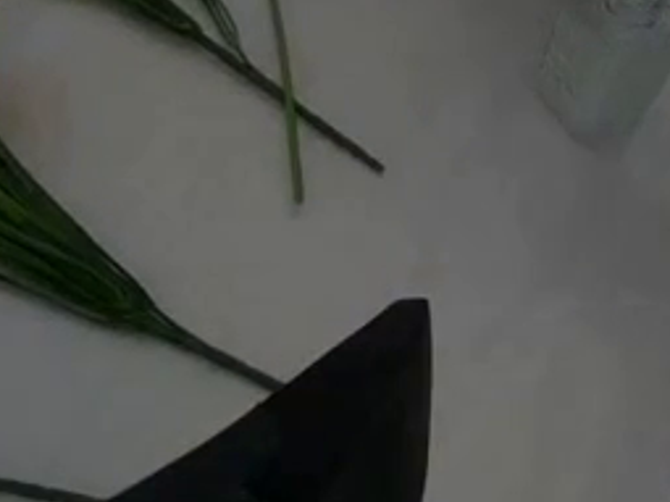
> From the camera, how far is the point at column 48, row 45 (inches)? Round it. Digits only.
18
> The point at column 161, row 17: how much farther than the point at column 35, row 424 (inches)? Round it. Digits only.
4
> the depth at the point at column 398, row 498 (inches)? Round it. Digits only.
3
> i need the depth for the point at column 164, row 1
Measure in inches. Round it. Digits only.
19
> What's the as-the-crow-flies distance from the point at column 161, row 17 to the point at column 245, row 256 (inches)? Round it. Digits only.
6
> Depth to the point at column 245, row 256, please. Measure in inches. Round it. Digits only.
16
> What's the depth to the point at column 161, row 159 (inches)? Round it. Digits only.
17
